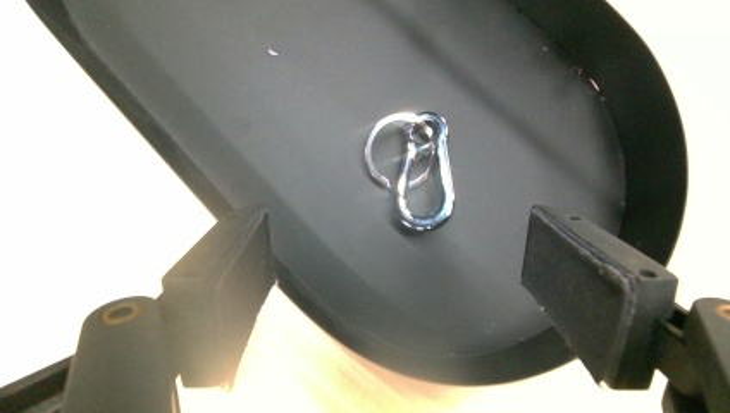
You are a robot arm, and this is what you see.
Locate the silver carabiner and estimate the distance from the camera (cm).

x=426, y=183, 15.5 cm

Compute the norm of the vector from the point at x=525, y=176 to the point at x=365, y=355. Measure in cm. Just the number.

9.6

Is the point at x=326, y=248 in excess of 30 cm from the lens? True or false?

False.

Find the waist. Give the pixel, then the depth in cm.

Not in the image.

